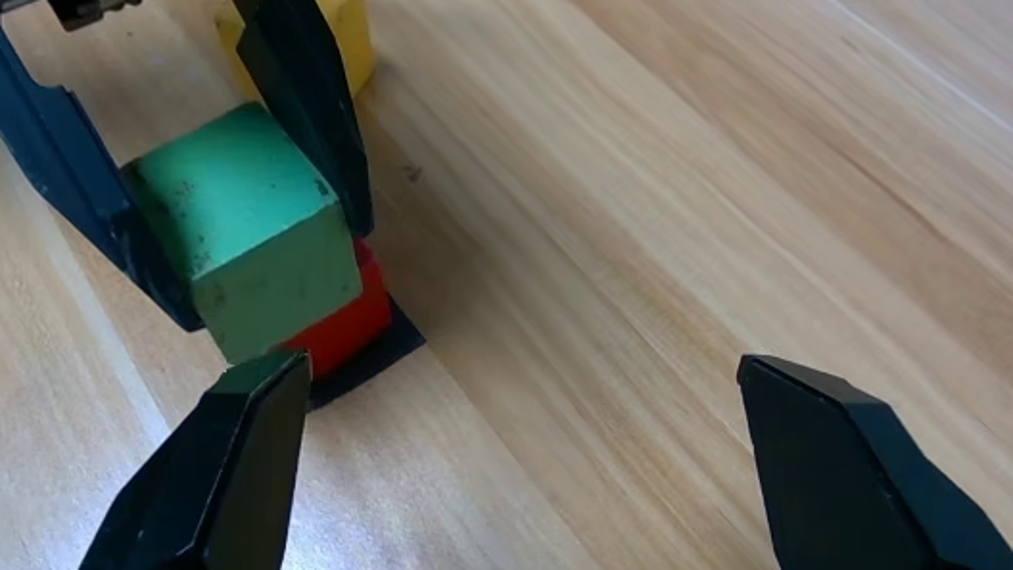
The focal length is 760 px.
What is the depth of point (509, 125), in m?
0.291
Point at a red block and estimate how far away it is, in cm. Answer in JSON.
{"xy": [332, 340], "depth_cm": 23.2}
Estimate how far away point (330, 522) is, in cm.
21.9
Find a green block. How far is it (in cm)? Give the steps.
Position in the image: (248, 221)
Endpoints: (198, 130), (306, 324)
Apparent span = √((306 − 198)² + (324 − 130)²) = 222 px
True span ≈ 5.5 cm
Depth = focal length × true span ÷ apparent span = 760 × 5.5 ÷ 222 = 18.8 cm
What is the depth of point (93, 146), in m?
0.150
